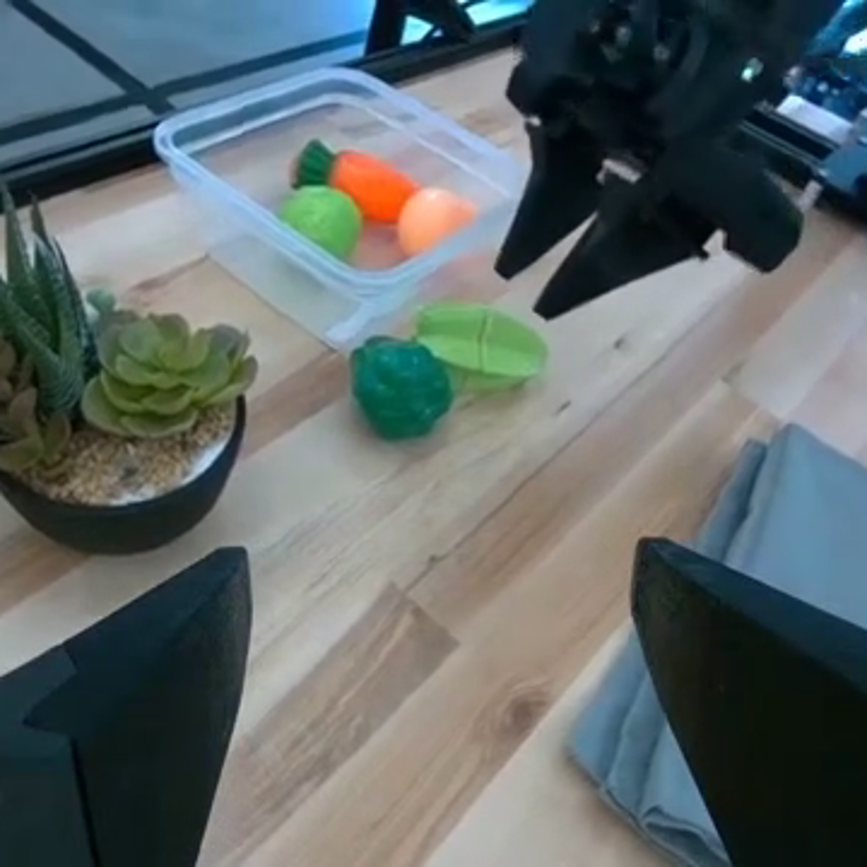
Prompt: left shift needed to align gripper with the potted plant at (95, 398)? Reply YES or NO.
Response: YES

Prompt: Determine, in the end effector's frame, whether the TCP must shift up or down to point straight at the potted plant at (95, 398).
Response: down

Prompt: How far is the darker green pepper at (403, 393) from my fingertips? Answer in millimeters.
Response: 266 millimeters

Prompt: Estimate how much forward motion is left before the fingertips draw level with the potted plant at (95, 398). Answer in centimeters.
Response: 17.6 centimeters

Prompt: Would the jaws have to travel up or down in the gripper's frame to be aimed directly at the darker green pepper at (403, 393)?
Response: down

